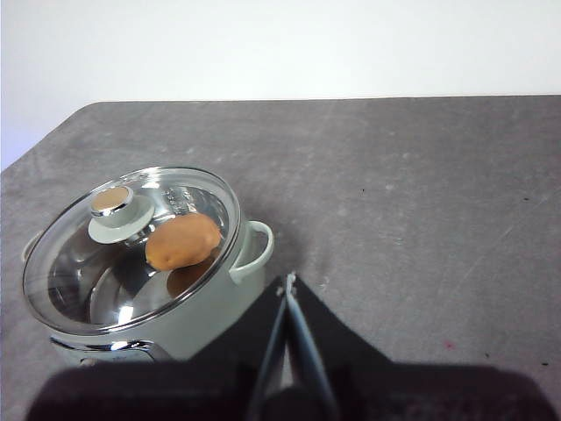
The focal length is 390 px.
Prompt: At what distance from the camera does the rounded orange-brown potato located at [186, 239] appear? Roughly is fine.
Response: About 0.47 meters from the camera.

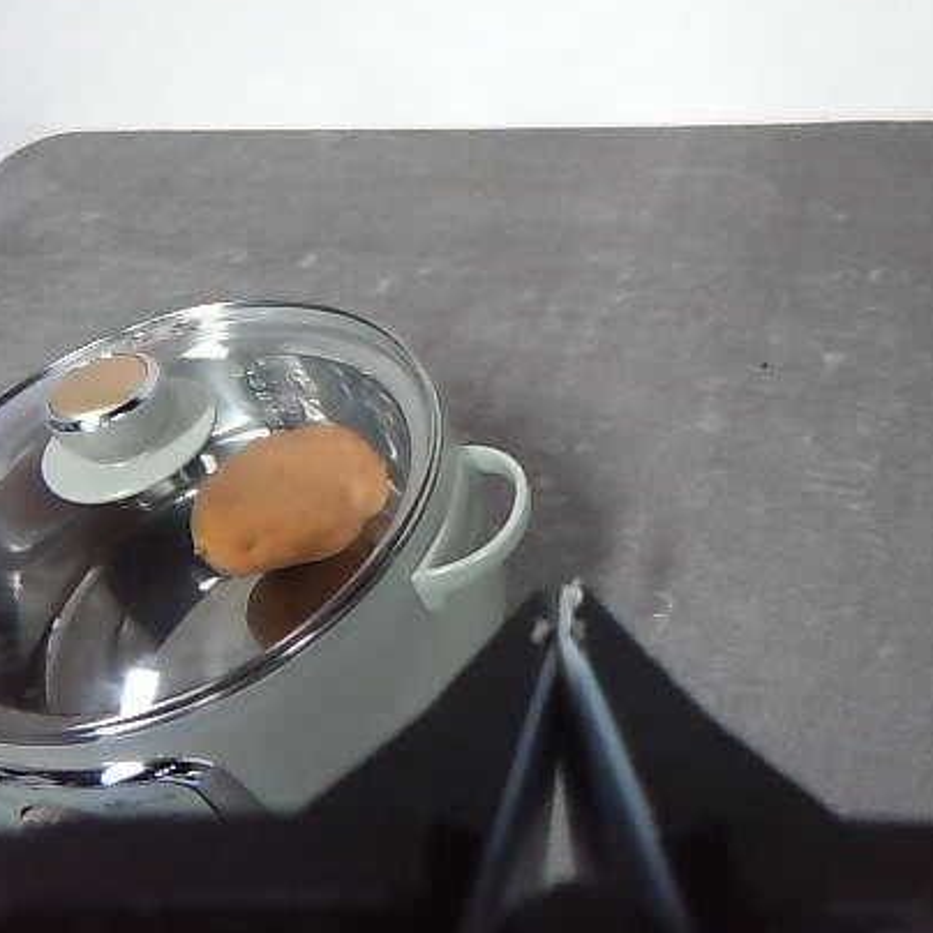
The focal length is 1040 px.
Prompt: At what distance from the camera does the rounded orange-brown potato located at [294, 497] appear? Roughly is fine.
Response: About 0.47 meters from the camera.

